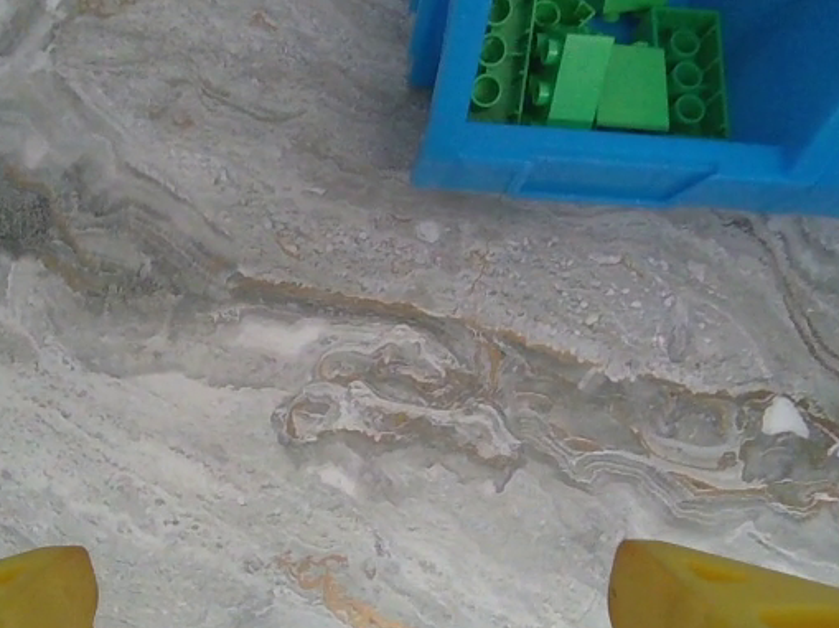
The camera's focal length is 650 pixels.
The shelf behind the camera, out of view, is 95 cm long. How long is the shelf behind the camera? 95 cm.
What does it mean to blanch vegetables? Boil them briefly, then cool them in ice water.
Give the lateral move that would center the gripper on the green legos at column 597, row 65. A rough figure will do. 97 millimetres to the right
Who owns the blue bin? Can't tell from the photo.
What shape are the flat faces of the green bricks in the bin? They are roughly rectangular.
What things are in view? Blue bin, green toy bricks, marbled surface, yellow gripper fingers.
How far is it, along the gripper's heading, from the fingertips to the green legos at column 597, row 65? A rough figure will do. 206 millimetres
